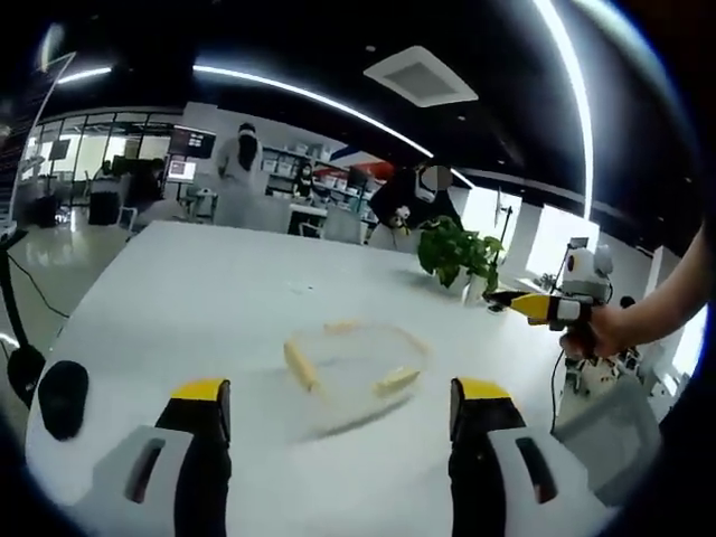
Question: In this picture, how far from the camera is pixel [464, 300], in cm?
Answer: 85.2 cm

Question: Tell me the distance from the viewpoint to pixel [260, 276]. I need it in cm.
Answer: 54.4 cm

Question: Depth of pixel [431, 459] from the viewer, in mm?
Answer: 187 mm

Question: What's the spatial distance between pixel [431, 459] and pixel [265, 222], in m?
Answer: 1.622 m

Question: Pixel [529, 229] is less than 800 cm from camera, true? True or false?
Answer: True

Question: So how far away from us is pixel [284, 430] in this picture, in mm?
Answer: 192 mm

